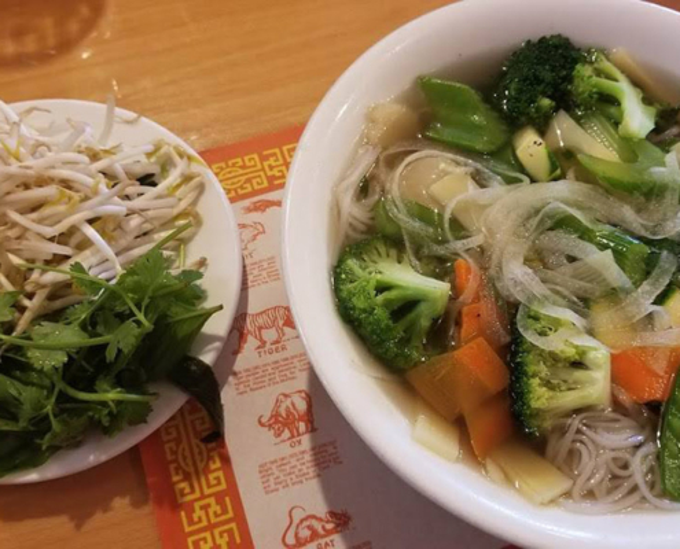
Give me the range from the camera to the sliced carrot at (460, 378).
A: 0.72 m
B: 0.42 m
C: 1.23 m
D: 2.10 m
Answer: B
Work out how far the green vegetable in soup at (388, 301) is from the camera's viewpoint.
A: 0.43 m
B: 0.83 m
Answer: A
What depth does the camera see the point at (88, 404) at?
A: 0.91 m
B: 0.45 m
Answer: B
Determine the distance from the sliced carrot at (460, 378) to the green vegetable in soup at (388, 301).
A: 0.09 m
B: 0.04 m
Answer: B
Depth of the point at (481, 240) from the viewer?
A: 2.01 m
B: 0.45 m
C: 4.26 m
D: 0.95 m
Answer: B
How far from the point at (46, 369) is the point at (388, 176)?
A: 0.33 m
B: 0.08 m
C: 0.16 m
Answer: C
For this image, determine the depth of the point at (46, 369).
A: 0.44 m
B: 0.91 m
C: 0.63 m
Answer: A
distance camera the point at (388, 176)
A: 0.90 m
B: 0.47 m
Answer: B
